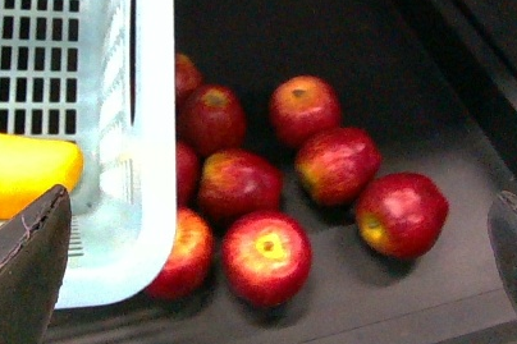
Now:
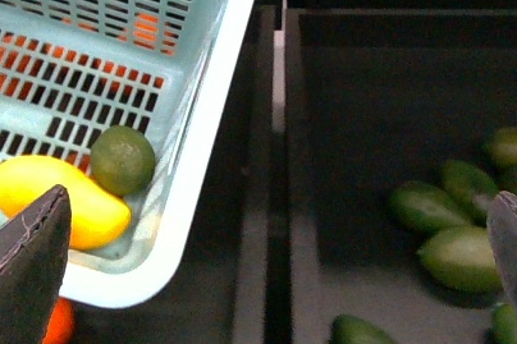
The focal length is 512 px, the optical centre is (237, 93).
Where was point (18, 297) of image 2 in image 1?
on the gripper
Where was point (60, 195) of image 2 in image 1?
on the gripper
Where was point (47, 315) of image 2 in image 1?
on the gripper
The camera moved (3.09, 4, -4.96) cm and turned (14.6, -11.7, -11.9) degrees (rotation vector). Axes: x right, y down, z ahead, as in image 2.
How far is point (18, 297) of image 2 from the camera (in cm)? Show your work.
Match in image 1: it moves with the camera, so can't triangulate
Depth by eye ≈ 7.9 cm
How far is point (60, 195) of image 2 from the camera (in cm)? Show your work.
Match in image 1: it moves with the camera, so can't triangulate
Depth by eye ≈ 9.4 cm
